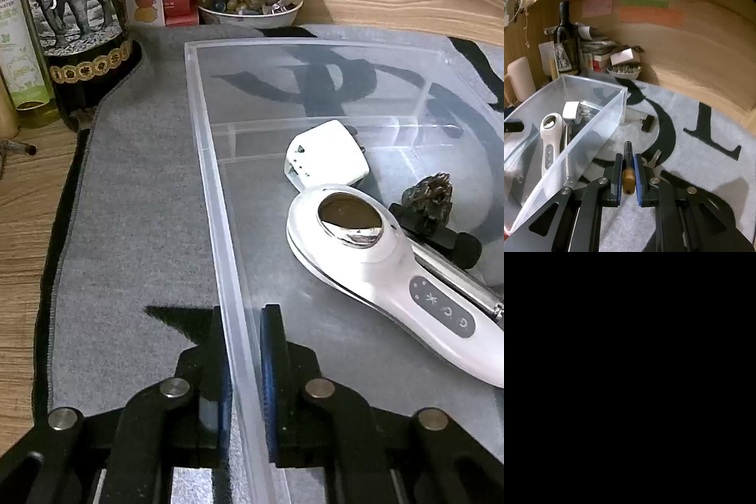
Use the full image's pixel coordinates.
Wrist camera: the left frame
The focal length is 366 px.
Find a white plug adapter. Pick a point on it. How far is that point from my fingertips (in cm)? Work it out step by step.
Where the fingertips would meet: at (249, 320), depth ~ 13.1 cm
White plug adapter: at (326, 156), depth ~ 18.8 cm
Forward = object depth - fingertip depth = 18.8 - 13.1 = 5.7 cm
Right of the fingertips ~ 4.0 cm
Down from the fingertips ~ -7.1 cm
Total distance = sqrt(forward**2 + right**2 + down**2) = sqrt(5.7**2 + 4.0**2 + (-7.1)**2) = 9.9 cm
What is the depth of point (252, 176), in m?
0.224
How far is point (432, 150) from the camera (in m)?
0.227
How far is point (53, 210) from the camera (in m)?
0.219
